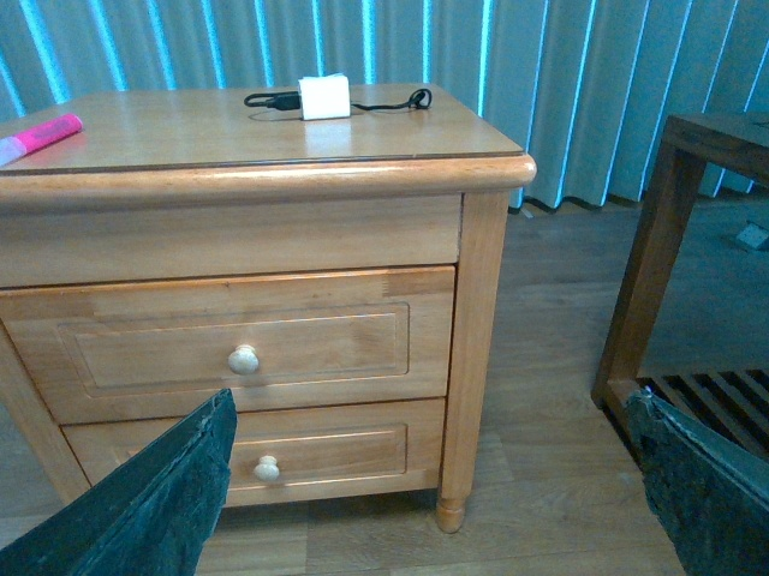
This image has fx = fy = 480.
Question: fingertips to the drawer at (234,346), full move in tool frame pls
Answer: Using the gripper's own axes, the move from the fingertips to the drawer at (234,346) is 0.141 m left, 0.179 m down and 0.263 m forward.

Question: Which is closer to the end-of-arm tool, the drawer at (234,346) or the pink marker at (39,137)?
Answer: From the fingertips, the nearer of the drawer at (234,346) and the pink marker at (39,137) is the drawer.

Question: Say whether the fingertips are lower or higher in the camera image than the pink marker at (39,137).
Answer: In the camera image, the fingertips appear lower than the pink marker at (39,137).

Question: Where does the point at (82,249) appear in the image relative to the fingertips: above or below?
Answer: The point at (82,249) appears above the fingertips in the image.

